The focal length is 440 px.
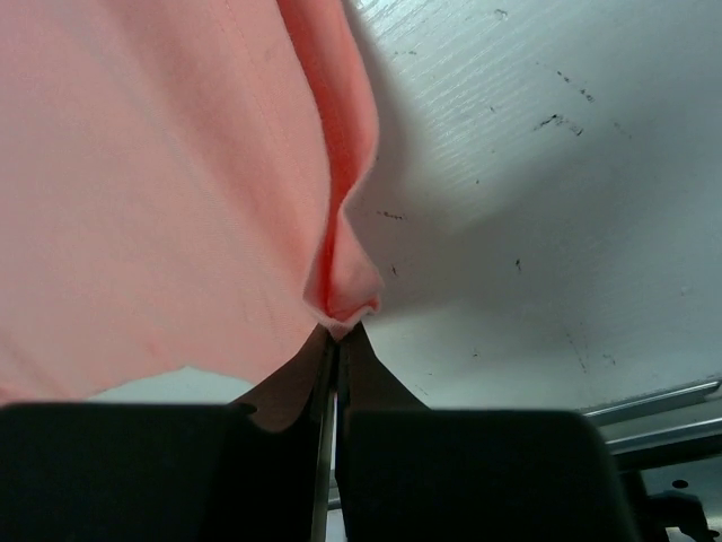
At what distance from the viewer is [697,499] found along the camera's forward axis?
0.212 meters

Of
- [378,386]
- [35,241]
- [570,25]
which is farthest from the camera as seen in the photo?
[35,241]

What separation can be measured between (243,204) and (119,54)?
72 mm

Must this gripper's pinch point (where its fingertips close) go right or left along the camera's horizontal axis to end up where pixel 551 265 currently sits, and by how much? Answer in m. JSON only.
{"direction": "right", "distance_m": 0.081}

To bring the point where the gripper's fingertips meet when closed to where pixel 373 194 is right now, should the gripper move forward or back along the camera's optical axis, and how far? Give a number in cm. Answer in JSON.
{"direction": "forward", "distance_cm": 2.6}

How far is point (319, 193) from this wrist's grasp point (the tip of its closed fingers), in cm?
5.7

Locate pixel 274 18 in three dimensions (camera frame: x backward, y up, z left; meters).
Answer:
(-0.145, 0.086, 0.029)

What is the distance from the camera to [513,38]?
0.136m

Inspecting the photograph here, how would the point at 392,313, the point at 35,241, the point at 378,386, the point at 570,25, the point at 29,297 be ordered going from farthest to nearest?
the point at 29,297, the point at 35,241, the point at 392,313, the point at 570,25, the point at 378,386

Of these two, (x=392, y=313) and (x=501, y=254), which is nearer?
(x=501, y=254)

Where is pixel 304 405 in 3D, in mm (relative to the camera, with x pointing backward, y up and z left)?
(-75, -22, 10)

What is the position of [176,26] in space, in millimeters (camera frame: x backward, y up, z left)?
(-155, 89, 66)

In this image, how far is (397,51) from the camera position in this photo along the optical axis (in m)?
0.146

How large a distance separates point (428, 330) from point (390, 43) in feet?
0.394

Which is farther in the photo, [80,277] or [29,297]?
[29,297]

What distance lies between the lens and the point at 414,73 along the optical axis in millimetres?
149

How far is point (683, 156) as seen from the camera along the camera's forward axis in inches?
5.57

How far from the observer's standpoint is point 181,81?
0.166m

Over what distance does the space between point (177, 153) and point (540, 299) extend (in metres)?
0.163

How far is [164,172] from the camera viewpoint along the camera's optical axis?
191mm

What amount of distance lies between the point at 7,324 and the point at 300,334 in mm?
214

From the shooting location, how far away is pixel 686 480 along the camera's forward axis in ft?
0.680

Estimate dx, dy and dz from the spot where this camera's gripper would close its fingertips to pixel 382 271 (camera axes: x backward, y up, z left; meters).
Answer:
(-0.045, 0.019, -0.016)

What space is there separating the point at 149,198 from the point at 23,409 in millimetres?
187

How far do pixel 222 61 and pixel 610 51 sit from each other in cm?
12.8

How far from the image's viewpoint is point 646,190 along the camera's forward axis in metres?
0.150

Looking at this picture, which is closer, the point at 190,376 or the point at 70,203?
the point at 70,203
